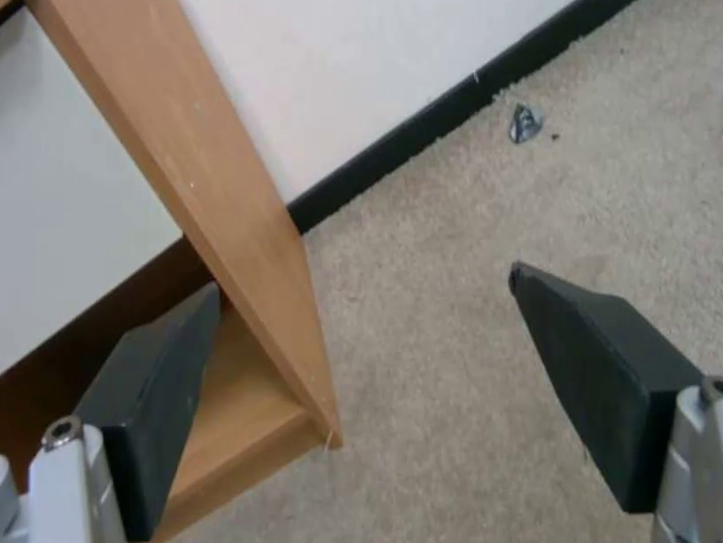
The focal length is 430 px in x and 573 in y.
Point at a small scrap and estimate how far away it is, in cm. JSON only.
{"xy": [526, 124], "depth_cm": 68.6}
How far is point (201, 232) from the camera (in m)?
0.367
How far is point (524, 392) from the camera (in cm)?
46.0
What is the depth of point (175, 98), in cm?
42.3
